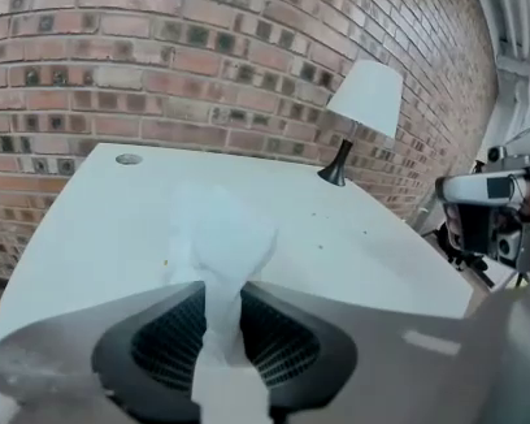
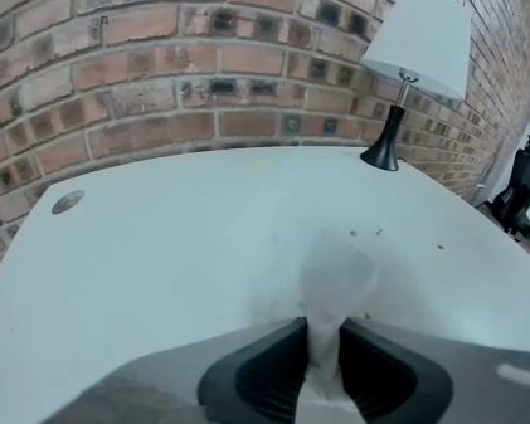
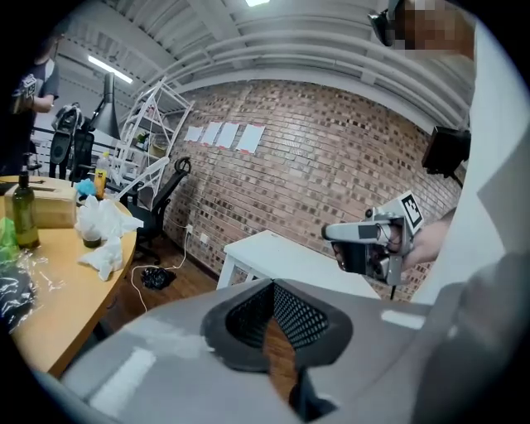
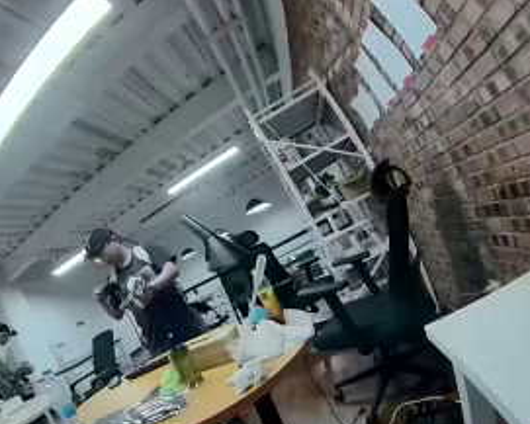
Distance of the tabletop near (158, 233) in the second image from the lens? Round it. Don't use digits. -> Eight inches.
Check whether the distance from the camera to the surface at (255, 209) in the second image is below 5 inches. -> No.
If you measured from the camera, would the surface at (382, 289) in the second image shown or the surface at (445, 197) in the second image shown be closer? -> The surface at (382, 289) in the second image shown.
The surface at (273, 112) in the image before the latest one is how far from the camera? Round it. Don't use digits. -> Forty-one inches.
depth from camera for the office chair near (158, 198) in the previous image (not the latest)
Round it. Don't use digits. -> Thirty-five inches.
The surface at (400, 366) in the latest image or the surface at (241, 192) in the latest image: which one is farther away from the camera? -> The surface at (241, 192) in the latest image.
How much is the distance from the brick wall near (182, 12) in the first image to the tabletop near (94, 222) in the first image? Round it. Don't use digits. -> Nineteen inches.
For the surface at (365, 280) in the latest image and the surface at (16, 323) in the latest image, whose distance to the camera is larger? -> The surface at (16, 323) in the latest image.
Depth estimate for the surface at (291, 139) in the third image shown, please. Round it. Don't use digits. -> Forty inches.
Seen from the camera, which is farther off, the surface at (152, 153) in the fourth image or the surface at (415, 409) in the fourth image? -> The surface at (152, 153) in the fourth image.
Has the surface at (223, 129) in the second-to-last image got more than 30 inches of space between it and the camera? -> Yes.
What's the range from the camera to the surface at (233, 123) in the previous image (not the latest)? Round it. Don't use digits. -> Forty-six inches.
